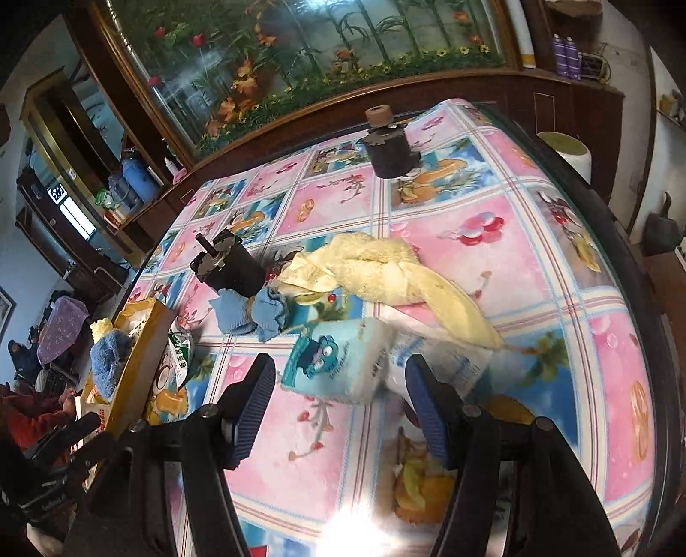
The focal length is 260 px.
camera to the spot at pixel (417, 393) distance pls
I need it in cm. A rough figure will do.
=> It's about 10 centimetres away.
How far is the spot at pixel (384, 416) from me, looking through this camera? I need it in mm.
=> Roughly 155 millimetres from the viewpoint.
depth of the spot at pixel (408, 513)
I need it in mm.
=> Roughly 110 millimetres from the viewpoint.
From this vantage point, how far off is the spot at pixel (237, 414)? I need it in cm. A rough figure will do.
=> Around 8 centimetres.
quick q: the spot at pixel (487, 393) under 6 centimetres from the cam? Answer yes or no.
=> No
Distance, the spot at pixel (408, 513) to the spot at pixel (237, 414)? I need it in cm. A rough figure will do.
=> It's about 12 centimetres.
